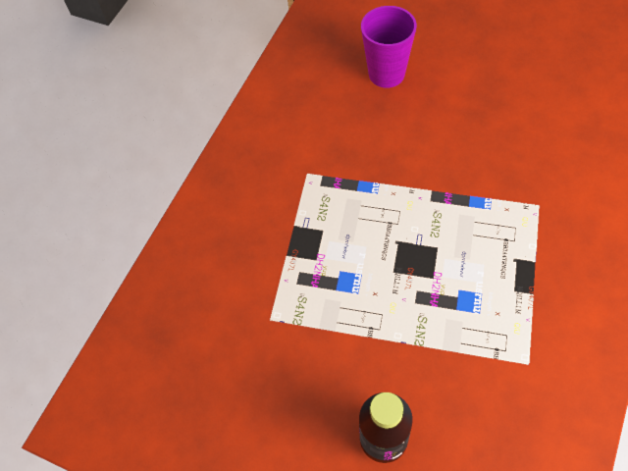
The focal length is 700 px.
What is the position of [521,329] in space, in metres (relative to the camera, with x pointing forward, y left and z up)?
(0.799, -0.236, -0.107)

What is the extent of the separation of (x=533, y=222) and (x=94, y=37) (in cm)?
189.9

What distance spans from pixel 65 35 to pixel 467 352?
2.029 metres

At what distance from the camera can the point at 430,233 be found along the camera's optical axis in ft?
2.846

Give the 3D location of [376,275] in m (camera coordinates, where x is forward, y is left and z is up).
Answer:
(0.844, -0.075, -0.048)

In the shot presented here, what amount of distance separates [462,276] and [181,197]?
373 millimetres

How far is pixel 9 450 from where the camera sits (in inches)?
66.40

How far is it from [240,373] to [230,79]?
157.2 cm

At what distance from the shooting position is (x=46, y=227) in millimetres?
1991

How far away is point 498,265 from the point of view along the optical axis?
84.0cm

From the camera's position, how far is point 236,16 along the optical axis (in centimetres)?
235.2

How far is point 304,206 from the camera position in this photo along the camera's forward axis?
0.898m

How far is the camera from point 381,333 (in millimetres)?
808

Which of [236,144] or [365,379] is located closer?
[365,379]

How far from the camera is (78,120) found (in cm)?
217.5

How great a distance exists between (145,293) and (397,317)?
1.000ft

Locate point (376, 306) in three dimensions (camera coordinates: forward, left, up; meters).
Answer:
(0.824, -0.073, -0.084)

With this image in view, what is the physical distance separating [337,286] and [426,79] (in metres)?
0.341

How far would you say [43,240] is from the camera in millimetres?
1969

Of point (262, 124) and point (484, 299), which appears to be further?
point (262, 124)

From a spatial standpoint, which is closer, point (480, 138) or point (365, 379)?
point (365, 379)
